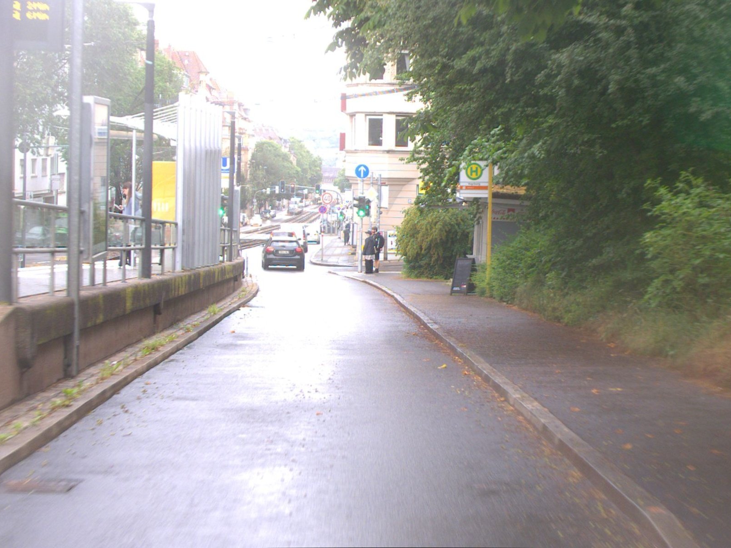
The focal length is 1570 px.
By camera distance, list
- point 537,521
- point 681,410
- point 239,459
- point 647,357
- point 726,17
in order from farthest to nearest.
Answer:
point 726,17 → point 647,357 → point 681,410 → point 239,459 → point 537,521

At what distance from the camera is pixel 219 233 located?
33.8m

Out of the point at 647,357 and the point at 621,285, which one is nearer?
the point at 647,357

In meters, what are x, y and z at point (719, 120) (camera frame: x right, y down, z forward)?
(4.54, -1.95, 20.03)

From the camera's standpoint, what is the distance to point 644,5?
64.4ft

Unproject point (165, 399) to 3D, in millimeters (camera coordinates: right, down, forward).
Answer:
(-1885, 1175, 14755)

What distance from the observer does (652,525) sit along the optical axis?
321 inches

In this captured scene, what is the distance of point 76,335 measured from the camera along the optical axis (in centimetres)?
1508

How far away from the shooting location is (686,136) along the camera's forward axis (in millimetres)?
20242

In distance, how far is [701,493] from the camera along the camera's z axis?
890cm

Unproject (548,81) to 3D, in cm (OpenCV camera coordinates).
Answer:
(248, -259, 2118)

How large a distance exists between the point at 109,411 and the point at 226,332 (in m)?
11.9

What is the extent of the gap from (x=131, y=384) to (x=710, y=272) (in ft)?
23.4

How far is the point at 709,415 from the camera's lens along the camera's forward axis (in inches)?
504

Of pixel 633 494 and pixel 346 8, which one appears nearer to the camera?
pixel 633 494

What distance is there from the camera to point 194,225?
92.2 ft

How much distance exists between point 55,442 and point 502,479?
3.51 metres

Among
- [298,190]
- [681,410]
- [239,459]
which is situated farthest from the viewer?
[298,190]

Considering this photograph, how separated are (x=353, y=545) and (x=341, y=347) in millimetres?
14430

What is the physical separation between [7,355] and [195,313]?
15109 millimetres

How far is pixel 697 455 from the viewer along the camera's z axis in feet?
34.3

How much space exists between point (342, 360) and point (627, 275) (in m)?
7.49

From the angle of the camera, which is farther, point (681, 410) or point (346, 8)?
point (346, 8)
